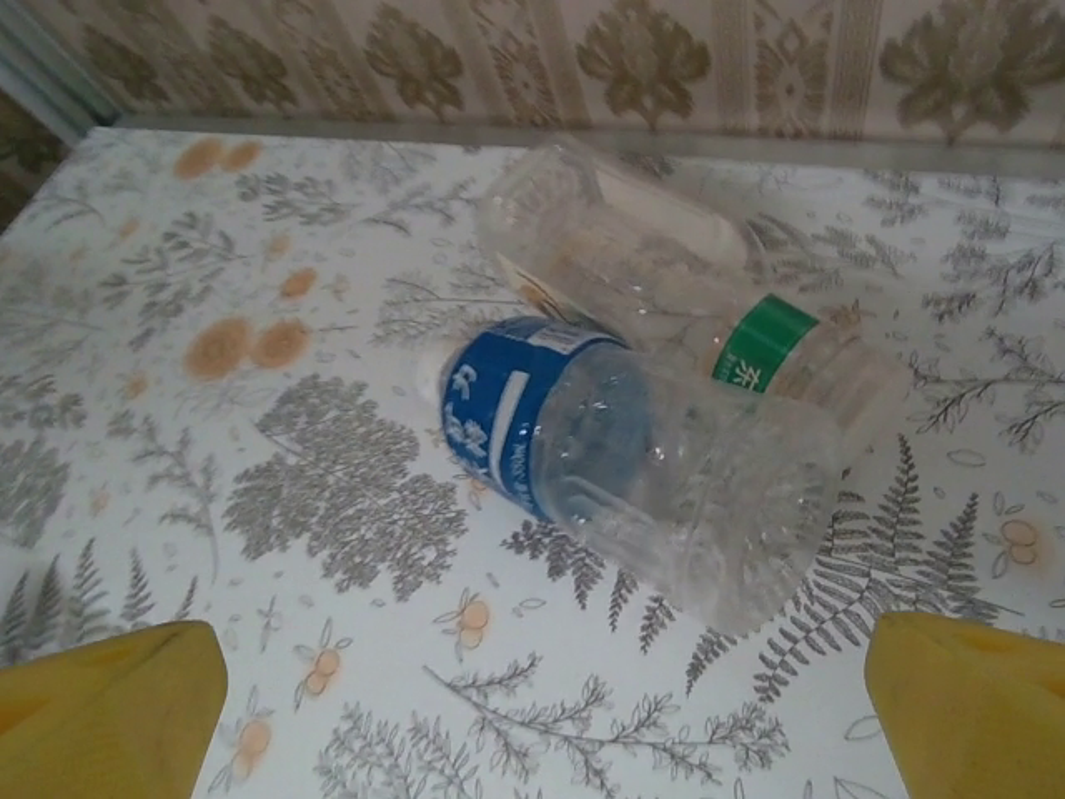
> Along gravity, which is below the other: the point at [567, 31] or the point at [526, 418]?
point at [567, 31]
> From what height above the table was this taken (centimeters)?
22.8
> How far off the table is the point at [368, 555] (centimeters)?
0.0
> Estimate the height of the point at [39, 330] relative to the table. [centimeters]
0.0
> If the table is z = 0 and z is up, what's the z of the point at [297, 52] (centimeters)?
3.2
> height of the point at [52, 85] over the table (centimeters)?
2.5
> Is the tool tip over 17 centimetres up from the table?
No
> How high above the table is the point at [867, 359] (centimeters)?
4.7
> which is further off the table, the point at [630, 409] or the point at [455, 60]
point at [630, 409]
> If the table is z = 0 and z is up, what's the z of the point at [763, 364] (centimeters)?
4.9
